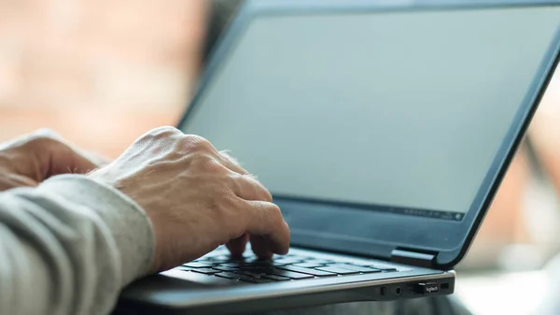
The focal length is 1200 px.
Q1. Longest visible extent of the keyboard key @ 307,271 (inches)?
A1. Best guess, 1.5 inches.

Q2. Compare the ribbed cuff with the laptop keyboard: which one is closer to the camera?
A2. That would be the ribbed cuff.

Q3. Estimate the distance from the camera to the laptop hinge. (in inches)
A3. That's 35.3 inches.

